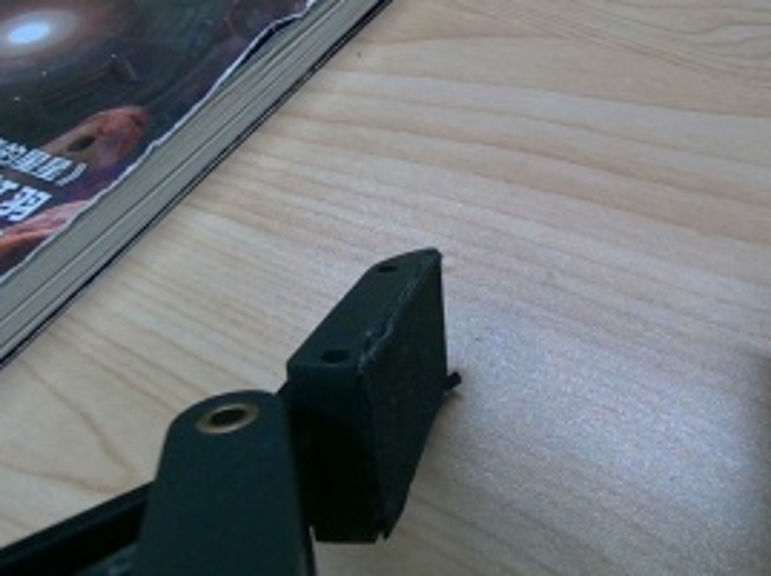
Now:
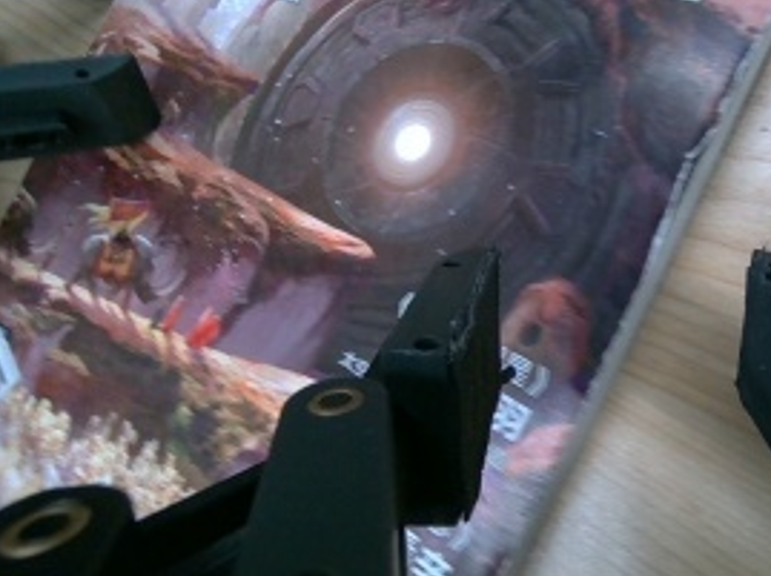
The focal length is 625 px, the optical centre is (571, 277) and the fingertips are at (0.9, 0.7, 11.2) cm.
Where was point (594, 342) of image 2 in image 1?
[145, 140]
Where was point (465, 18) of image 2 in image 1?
out of view
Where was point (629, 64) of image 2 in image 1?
out of view
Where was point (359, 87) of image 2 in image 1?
out of view
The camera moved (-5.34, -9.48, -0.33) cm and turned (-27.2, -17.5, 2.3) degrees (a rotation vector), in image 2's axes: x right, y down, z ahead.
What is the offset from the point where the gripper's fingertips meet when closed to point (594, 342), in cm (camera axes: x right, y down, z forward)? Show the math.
Match in image 1: (145, 140)
Lens distortion: small
With the camera's turn undone = (145, 140) rotated by (27.2, 17.5, -2.3) degrees = (312, -165)
Parallax in y = -165 - 342 = -507 px
Pixels from centre = -165 - 277 = -442 px
Depth = (focal length * move down - pixels from centre * move ahead) / parallax = (625 * (-9.48) - (-442) * (-0.33)) / (-507) = (-5925 - 145.86) / (-507) = -6070.86 / (-507) = 12.0 cm
Right of the camera = (x - centre x) * depth / focal length = (594 - 571) * 12.0 / 625 = 0.4 cm
Down from the camera = (y - centre y) * depth / focal length = (342 - 277) * 12.0 / 625 = 1.2 cm
Offset = (right, down, depth) - fingertips = (0.4, 1.2, 12.0) - (0.9, 0.7, 11.2) = (-0.5, 0.5, 0.8) cm
Is that point where the fingertips would close? maybe
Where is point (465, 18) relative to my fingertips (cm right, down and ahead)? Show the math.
Match in image 1: out of view, so can't triangulate
Depth ~ 14.4 cm
Right of the camera = (x - centre x) * depth / focal length = (465 - 571) * 14.4 / 625 = -2.4 cm
Down from the camera = (y - centre y) * depth / focal length = (18 - 277) * 14.4 / 625 = -6.0 cm
Offset = (right, down, depth) - fingertips = (-2.4, -6.0, 14.4) - (0.9, 0.7, 11.2) = (-3.3, -6.7, 3.2) cm
Is that point where the fingertips would close? no
